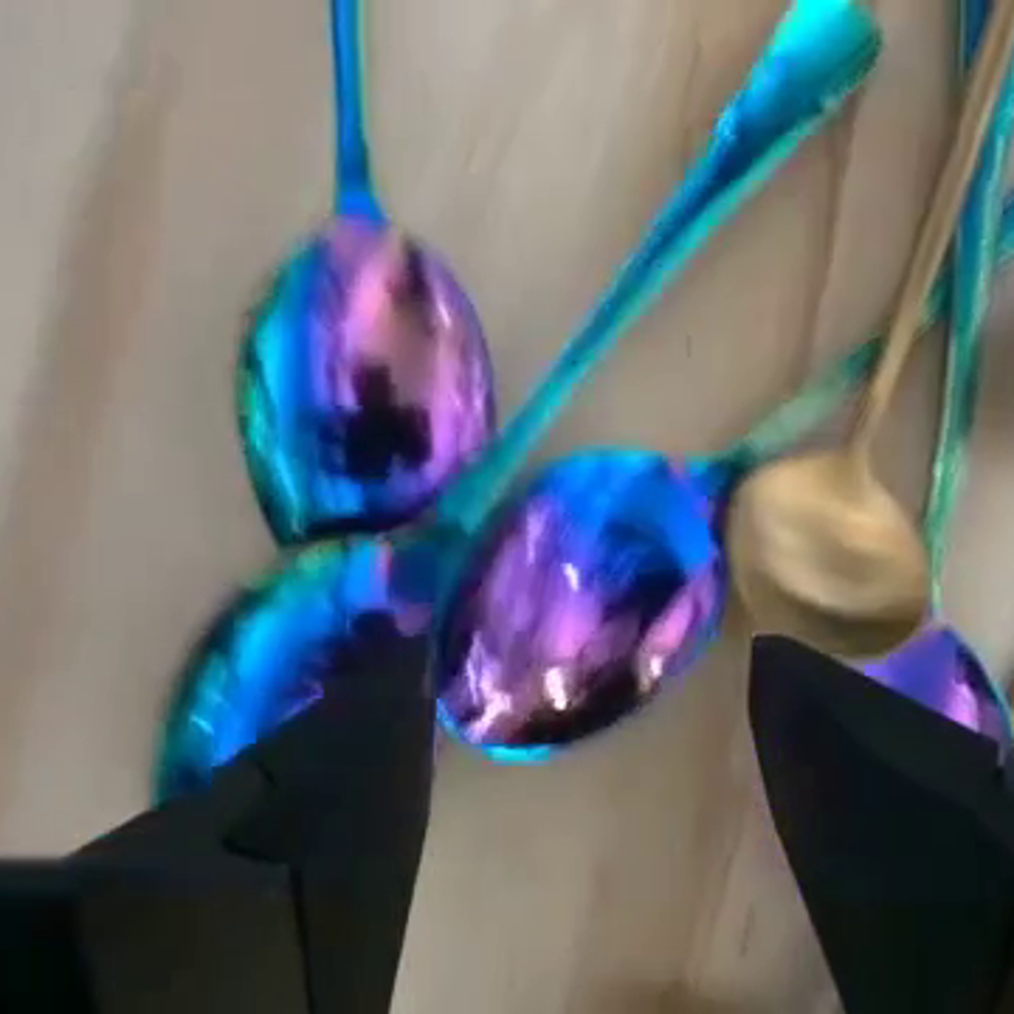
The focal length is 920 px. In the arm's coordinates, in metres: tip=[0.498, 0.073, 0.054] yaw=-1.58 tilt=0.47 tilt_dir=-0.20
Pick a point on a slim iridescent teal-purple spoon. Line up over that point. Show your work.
Slim iridescent teal-purple spoon: at (578, 618)
Spot straight below the gripper: (571, 659)
Gap right in the image ≈ 0.001 m
Gap up in the image ≈ 0.006 m
Image right, in the arm's axes = (cos(yaw), sin(yaw)) = (cos(-1.58), sin(-1.58)) = (-0.009, -1.000)
Image up, in the arm's axes = (-sin(yaw), cos(yaw)) = (1.000, -0.009)
Move = gap right · image right + gap up · image up = 0.001 · (-0.009, -1.000) + 0.006 · (1.000, -0.009) = (0.006, -0.001) m
Goal = tip + move = (0.498, 0.073) + (0.006, -0.001) = (0.504, 0.072) m
Distance to move = √(0.006² + (-0.001)²) = 0.006 m
Lined up before moving (within 0.02 m)? 0.006 < 0.02, so yes
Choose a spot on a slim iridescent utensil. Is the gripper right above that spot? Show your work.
Slim iridescent utensil: at (367, 578)
Spot straight below the gripper: (571, 659)
Gap right in the image ≈ -0.031 m
Gap up in the image ≈ 0.013 m
Image right, in the arm's axes = (cos(yaw), sin(yaw)) = (cos(-1.58), sin(-1.58)) = (-0.009, -1.000)
Image up, in the arm's axes = (-sin(yaw), cos(yaw)) = (1.000, -0.009)
Move = gap right · image right + gap up · image up = -0.031 · (-0.009, -1.000) + 0.013 · (1.000, -0.009) = (0.013, 0.031) m
Goal = tip + move = (0.498, 0.073) + (0.013, 0.031) = (0.511, 0.104) m
Distance to move = √(0.013² + 0.031²) = 0.034 m
Lined up (within 0.02 m)? 0.034 ≥ 0.02, so no
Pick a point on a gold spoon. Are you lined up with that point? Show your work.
Gold spoon: at (823, 536)
Spot straight below the gripper: (571, 659)
Gap right in the image ≈ 0.047 m
Gap up in the image ≈ 0.020 m
Image right, in the arm's axes = (cos(yaw), sin(yaw)) = (cos(-1.58), sin(-1.58)) = (-0.009, -1.000)
Image up, in the arm's axes = (-sin(yaw), cos(yaw)) = (1.000, -0.009)
Move = gap right · image right + gap up · image up = 0.047 · (-0.009, -1.000) + 0.020 · (1.000, -0.009) = (0.020, -0.047) m
Goal = tip + move = (0.498, 0.073) + (0.020, -0.047) = (0.518, 0.026) m
Distance to move = √(0.020² + (-0.047)²) = 0.051 m
Lined up (within 0.02 m)? 0.051 ≥ 0.02, so no
